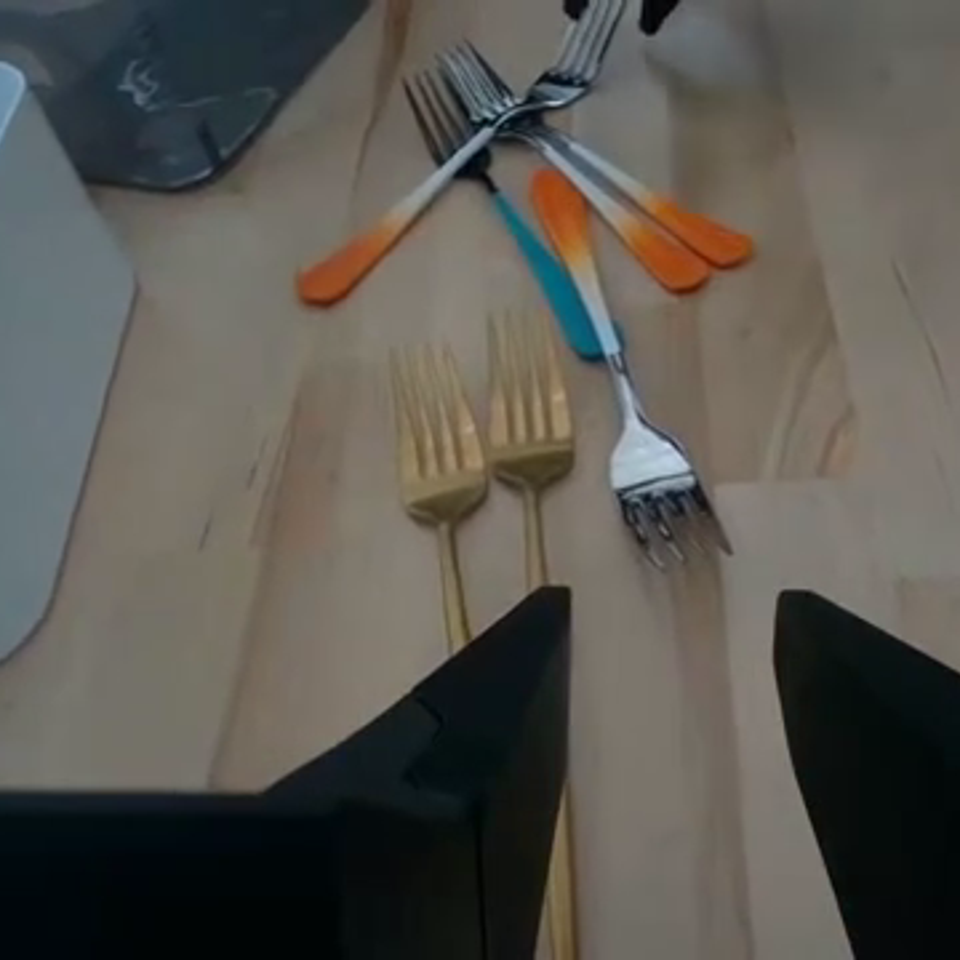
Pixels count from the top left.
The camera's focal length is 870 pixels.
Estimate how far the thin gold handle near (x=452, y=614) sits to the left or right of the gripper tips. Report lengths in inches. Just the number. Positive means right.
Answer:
-2.2
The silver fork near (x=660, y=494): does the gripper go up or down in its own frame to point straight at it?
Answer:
down
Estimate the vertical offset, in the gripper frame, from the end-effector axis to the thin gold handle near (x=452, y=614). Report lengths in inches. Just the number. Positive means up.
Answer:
-2.5
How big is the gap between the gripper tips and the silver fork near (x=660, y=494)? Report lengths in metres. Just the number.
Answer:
0.152
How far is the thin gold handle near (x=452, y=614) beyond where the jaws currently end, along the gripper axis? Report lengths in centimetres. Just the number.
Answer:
12.2
